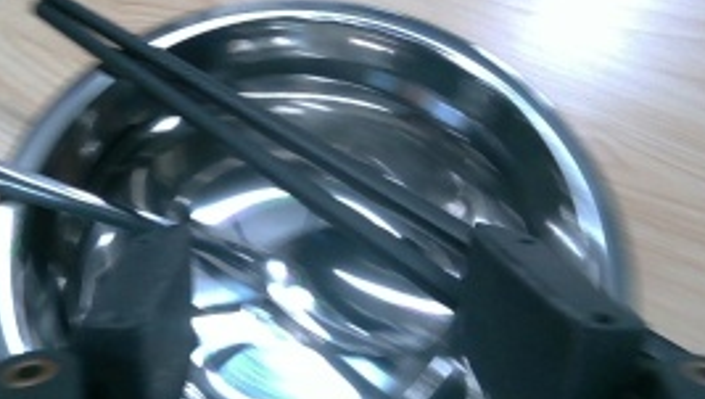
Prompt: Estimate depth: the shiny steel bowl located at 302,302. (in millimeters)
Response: 153 millimeters

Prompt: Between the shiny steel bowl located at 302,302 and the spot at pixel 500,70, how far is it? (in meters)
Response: 0.079 meters

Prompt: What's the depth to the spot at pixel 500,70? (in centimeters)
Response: 15.4 centimeters

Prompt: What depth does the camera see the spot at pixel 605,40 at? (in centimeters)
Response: 23.7 centimeters

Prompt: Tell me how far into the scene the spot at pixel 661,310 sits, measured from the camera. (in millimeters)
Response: 179 millimeters

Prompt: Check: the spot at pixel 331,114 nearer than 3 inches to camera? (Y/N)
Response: N

